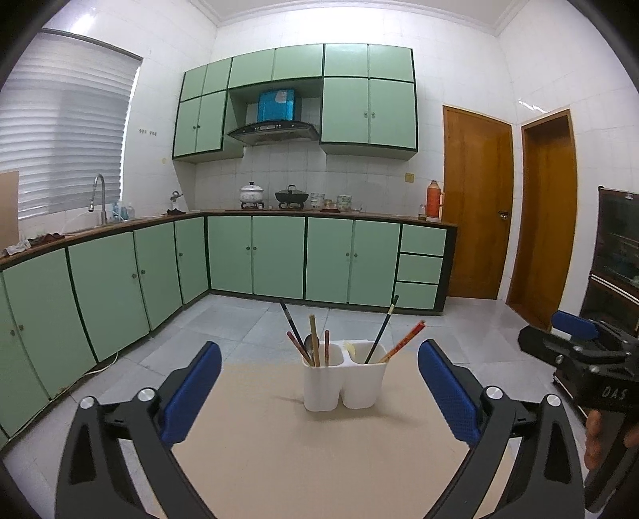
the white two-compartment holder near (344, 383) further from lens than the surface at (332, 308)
No
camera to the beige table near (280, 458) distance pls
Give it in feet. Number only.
1.0
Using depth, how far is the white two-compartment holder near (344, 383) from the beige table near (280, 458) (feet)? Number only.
0.6
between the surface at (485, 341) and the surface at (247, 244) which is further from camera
surface at (247, 244)
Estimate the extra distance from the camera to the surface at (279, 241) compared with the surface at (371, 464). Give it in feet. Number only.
5.5
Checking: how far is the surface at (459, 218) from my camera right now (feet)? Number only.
7.0
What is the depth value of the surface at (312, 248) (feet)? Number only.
6.3
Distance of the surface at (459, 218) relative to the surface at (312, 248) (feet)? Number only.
5.0
